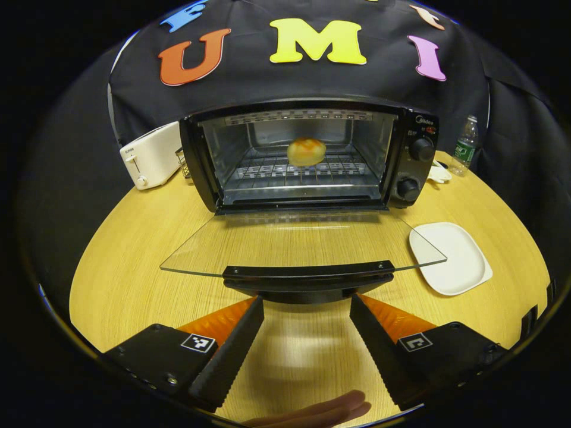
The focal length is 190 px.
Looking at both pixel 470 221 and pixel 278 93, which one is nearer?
pixel 470 221

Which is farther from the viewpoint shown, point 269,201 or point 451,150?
point 451,150

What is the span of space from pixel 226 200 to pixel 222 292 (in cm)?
16.0

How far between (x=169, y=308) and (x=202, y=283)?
2.68 inches

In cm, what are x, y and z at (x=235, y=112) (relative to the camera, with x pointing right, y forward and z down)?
(-6.2, 18.6, -13.3)

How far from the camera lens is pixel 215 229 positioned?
0.301 metres

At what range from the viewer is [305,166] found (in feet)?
1.022

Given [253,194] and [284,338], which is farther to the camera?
[253,194]

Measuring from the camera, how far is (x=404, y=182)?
228 mm

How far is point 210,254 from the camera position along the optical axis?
0.851 feet

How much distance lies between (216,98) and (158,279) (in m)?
0.661

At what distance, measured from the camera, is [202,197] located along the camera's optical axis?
280 millimetres

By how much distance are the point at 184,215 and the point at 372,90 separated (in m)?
0.746

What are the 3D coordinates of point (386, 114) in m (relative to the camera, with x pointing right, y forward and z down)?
(0.119, 0.180, -0.142)

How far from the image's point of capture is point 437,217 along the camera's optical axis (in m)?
0.258

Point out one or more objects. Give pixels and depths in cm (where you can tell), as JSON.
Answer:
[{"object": "toaster oven", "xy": [413, 170], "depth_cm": 21.4}, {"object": "table", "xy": [127, 267]}, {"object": "white plate", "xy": [451, 258], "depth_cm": 19.0}, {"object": "black plastic handle", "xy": [308, 276], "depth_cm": 12.6}]

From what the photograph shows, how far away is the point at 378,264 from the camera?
127mm

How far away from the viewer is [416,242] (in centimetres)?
22.4
